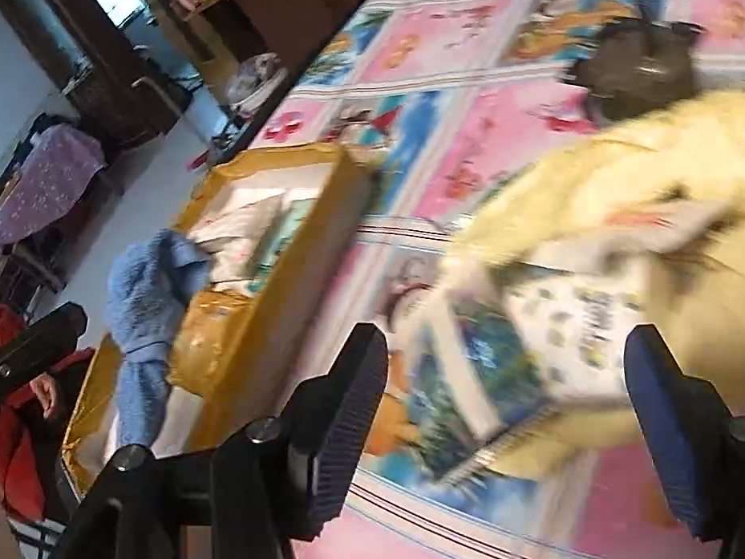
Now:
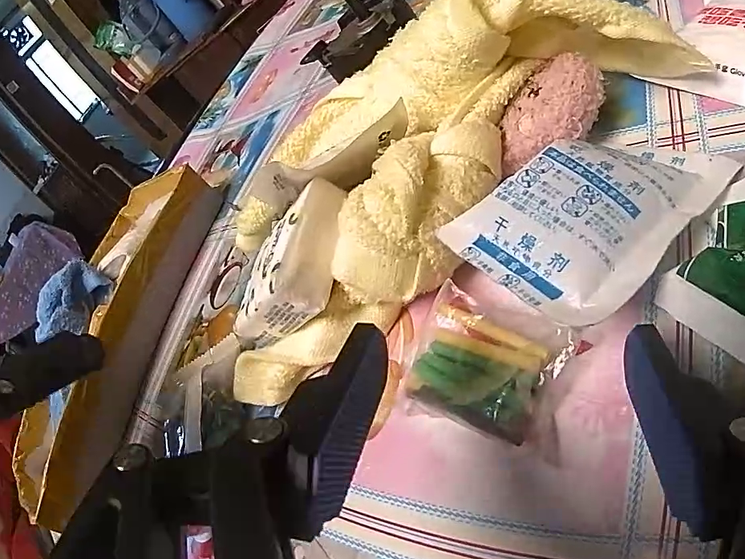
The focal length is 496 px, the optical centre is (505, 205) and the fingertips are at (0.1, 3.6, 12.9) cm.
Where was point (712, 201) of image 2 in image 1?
out of view
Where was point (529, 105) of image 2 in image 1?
out of view
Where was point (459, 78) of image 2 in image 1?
out of view
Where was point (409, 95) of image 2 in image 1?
out of view
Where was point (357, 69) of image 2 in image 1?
[641, 112]
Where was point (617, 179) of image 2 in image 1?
out of view
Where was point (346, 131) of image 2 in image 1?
[635, 187]
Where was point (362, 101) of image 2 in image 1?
[652, 154]
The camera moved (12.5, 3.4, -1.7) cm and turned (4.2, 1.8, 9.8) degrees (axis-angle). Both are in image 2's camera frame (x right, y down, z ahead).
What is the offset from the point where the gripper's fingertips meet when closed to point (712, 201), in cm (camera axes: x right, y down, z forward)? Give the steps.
In image 1: out of view, so can't triangulate
Depth ≈ 14.6 cm
Right of the camera ≈ 6.5 cm
Down from the camera ≈ -0.1 cm
Offset = (right, down, depth) - fingertips = (6.5, -0.1, 14.6) - (0.1, 3.6, 12.9) = (6.4, -3.7, 1.7) cm
Is that point where the fingertips would close? no
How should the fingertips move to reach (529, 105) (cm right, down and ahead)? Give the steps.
In image 1: out of view, so can't triangulate
Depth ≈ 18.5 cm
Right of the camera = (x - centre x) * depth / focal length = (529 - 505) * 18.5 / 496 = 0.9 cm
Down from the camera = (y - centre y) * depth / focal length = (105 - 205) * 18.5 / 496 = -3.7 cm
Offset = (right, down, depth) - fingertips = (0.9, -3.7, 18.5) - (0.1, 3.6, 12.9) = (0.8, -7.3, 5.6) cm
Is that point where the fingertips would close? no
